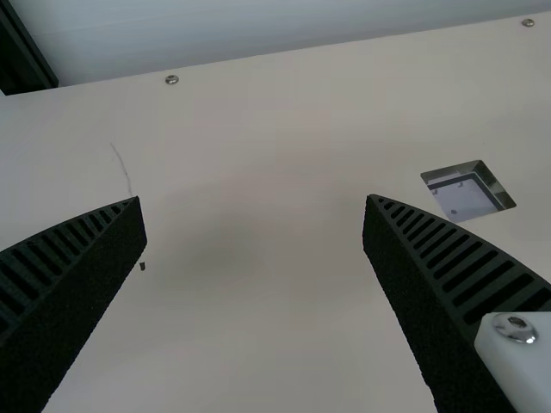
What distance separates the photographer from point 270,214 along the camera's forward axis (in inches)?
10.43

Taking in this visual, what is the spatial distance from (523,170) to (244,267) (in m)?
0.257

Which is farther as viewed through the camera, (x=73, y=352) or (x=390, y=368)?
(x=390, y=368)

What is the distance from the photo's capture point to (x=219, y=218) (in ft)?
0.860

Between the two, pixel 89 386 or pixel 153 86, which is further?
pixel 153 86

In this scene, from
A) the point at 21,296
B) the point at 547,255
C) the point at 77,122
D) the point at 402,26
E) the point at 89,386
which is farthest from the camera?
the point at 402,26

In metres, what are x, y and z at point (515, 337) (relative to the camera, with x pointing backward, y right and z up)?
(-0.061, 0.044, -0.025)

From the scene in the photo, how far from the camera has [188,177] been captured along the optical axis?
28.3cm

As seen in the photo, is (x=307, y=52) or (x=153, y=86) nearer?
(x=153, y=86)

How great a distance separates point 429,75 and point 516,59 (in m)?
0.110

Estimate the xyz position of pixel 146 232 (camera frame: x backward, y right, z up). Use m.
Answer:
(-0.254, -0.098, -0.024)

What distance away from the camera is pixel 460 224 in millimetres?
264

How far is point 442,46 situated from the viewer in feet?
1.294

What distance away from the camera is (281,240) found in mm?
253

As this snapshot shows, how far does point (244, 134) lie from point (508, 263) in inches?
10.12

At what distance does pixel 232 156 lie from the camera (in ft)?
0.975

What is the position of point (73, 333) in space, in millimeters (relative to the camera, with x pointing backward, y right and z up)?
(-87, -53, -35)

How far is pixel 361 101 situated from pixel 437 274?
0.285 m

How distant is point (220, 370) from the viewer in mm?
204

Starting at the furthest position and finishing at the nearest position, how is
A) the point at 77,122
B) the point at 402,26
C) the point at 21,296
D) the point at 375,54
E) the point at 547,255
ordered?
the point at 402,26 > the point at 375,54 > the point at 77,122 > the point at 547,255 > the point at 21,296

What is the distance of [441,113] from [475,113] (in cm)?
3.5

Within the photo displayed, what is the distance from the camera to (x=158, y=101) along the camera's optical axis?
33.5cm

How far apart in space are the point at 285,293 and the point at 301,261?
2.6 centimetres
